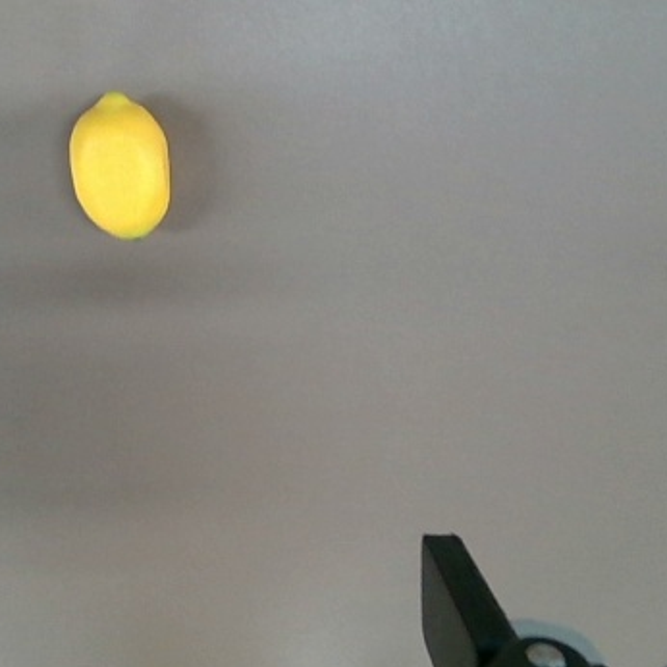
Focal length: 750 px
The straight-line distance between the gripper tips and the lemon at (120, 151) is 12.3 in.
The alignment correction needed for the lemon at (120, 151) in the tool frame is 2.5 in to the left and 4.0 in up.
